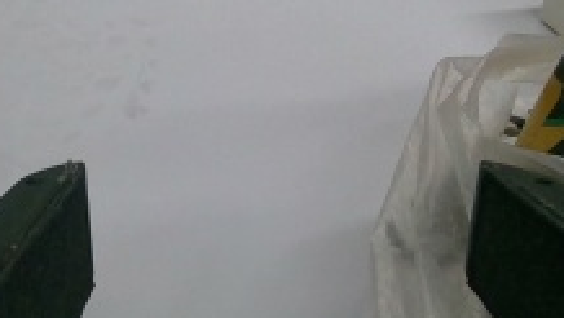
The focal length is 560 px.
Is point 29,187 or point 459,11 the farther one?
point 459,11

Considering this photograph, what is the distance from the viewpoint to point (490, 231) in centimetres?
9.5

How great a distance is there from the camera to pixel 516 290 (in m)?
0.088

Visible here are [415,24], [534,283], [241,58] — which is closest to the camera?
[534,283]

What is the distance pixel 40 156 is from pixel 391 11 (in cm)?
25.8

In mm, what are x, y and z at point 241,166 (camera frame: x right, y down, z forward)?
(-20, 4, 265)

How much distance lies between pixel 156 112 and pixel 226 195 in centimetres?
6.8

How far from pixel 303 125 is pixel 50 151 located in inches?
5.00

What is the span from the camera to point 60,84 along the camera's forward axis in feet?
0.971

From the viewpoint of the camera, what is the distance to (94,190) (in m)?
0.243

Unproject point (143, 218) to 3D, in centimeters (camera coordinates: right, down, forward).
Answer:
(-5.9, 2.5, 23.4)

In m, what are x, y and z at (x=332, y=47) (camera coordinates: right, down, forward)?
(0.030, -0.069, 0.354)

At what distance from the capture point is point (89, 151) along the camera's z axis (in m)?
0.260

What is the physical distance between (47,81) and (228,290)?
0.164 m

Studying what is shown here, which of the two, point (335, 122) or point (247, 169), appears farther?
point (335, 122)

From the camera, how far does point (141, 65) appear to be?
0.317 metres

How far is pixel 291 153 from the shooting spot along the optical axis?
27.6cm

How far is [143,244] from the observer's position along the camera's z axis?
224 millimetres

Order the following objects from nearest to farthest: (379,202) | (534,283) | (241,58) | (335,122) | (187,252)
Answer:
(534,283)
(187,252)
(379,202)
(335,122)
(241,58)

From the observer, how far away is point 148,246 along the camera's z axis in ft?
0.733

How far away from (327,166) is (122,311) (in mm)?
120

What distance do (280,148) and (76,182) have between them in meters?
0.190

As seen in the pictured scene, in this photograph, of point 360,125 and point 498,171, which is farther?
point 360,125
